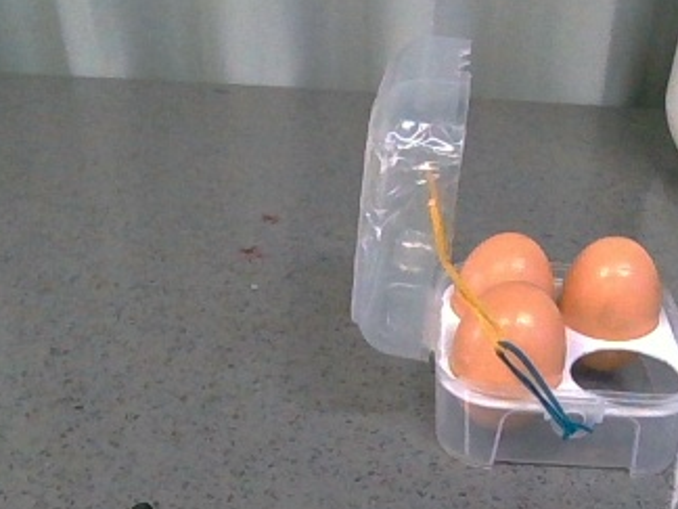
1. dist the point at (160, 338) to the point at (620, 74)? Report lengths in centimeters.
Looks like 51.7 cm.
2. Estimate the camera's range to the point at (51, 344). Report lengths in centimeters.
The depth is 38.2 cm.
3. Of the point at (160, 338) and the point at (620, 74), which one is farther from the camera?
the point at (620, 74)
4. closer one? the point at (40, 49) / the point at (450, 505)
Closer: the point at (450, 505)
